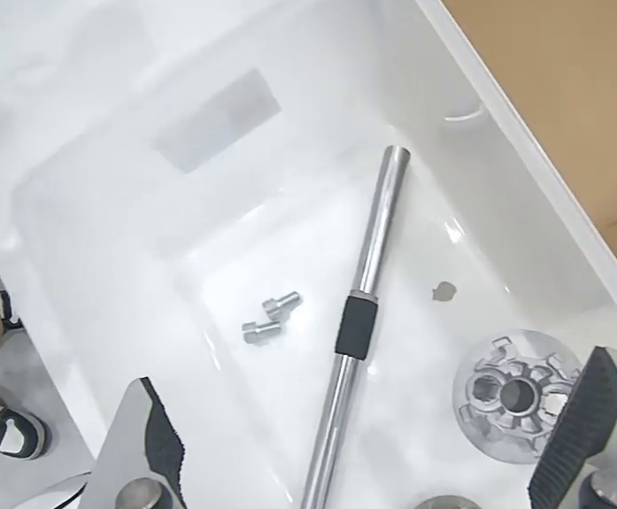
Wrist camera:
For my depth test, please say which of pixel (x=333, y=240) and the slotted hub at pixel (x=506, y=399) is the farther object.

pixel (x=333, y=240)

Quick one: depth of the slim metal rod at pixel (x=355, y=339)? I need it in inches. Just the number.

9.2

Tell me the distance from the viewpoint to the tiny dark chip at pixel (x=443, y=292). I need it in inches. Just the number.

9.4

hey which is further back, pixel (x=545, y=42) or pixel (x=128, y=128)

pixel (x=545, y=42)

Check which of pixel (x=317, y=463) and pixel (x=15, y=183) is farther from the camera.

pixel (x=15, y=183)

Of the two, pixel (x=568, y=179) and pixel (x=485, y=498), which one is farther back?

pixel (x=568, y=179)

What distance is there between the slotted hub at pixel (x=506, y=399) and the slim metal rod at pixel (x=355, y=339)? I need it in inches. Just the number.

3.5

